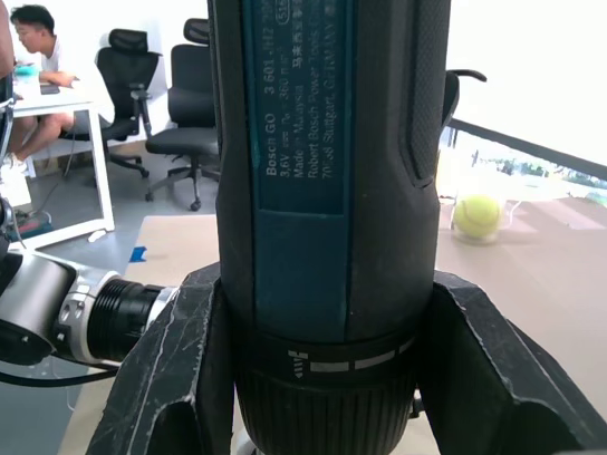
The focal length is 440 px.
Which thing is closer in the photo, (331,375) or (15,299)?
(331,375)

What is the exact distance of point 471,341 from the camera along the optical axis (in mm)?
66

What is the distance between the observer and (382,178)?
0.205 ft

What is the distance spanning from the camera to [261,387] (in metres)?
0.080

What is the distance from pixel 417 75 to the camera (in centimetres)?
6.1

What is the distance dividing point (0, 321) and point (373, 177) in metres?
0.297

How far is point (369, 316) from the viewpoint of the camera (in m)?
0.069

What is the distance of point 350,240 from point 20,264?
11.69 inches

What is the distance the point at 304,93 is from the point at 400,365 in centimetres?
4.9

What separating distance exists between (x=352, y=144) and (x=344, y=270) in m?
0.019

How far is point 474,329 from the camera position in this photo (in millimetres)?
67

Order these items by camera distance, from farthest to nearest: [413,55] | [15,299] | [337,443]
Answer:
[15,299] → [337,443] → [413,55]

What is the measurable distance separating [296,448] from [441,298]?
0.040m

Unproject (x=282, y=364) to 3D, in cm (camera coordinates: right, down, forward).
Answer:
(-0.3, 2.3, 7.4)

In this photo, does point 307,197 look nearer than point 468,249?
Yes

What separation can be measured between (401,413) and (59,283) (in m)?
0.278

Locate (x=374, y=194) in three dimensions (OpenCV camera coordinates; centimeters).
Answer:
(1.0, -0.5, 6.3)

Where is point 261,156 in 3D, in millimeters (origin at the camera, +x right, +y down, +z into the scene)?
(-6, -10, 64)

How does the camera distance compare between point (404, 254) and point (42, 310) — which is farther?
point (42, 310)

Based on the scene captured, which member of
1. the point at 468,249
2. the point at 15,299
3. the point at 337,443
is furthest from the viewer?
the point at 468,249

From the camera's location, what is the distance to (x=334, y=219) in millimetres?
64

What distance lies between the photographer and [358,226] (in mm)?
64

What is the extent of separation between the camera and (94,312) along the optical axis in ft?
0.948
